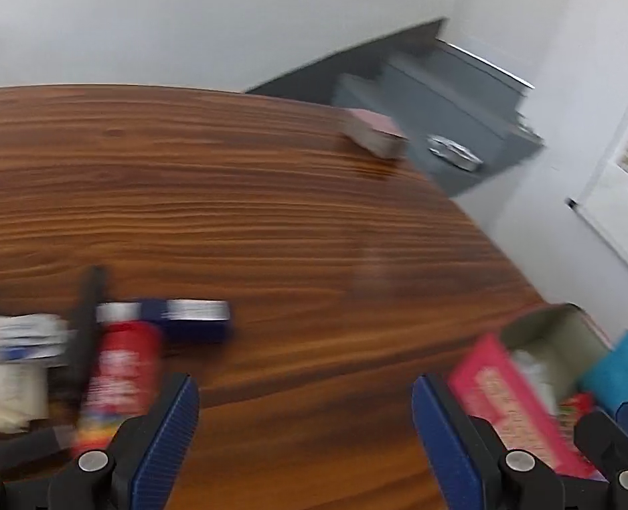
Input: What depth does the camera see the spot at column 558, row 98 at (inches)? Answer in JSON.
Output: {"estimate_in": 49.8}
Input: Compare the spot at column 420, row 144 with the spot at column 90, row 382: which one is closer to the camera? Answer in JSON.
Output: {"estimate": "spot at column 90, row 382"}
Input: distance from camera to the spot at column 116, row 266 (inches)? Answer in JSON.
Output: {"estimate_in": 11.8}
